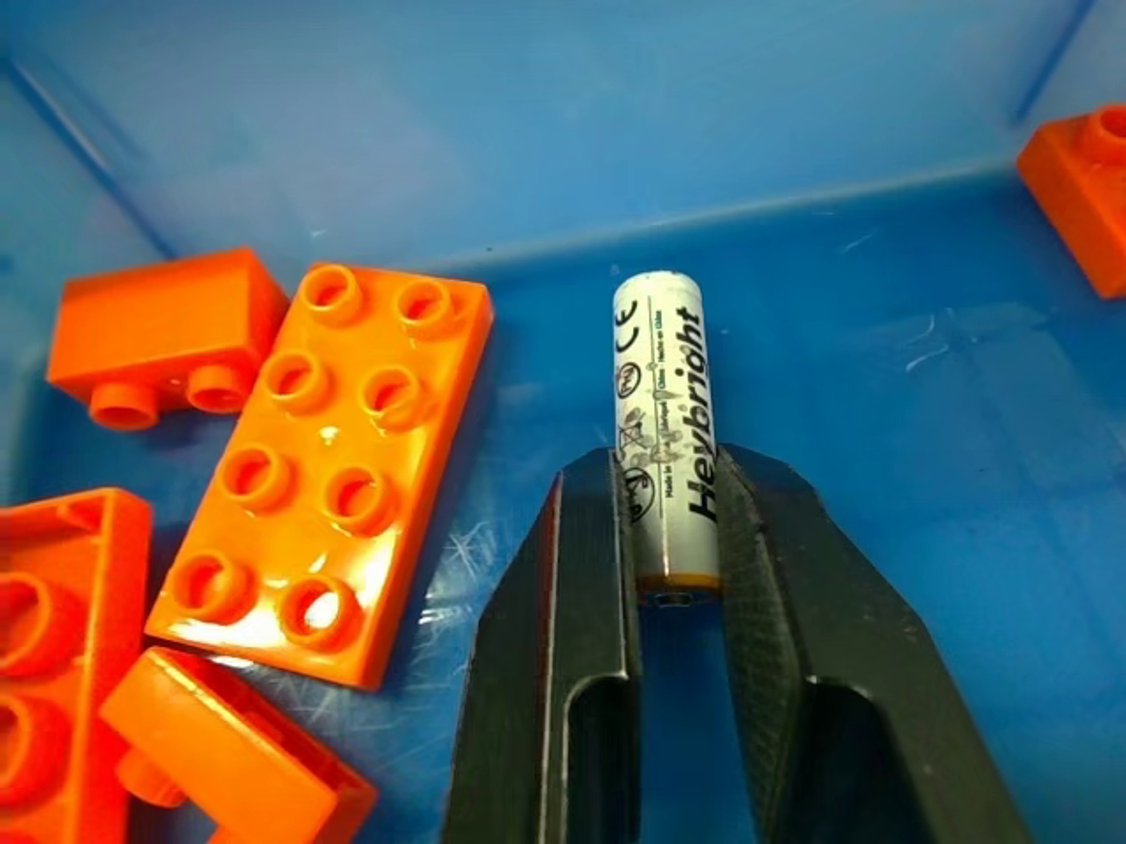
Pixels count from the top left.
Question: Against the long orange brick at (x=326, y=465), is the battery at (x=664, y=424) positioned right or left in this shot?
Answer: right

Question: Based on the image, is the long orange brick at (x=326, y=465) less than 1 cm across?
Answer: No

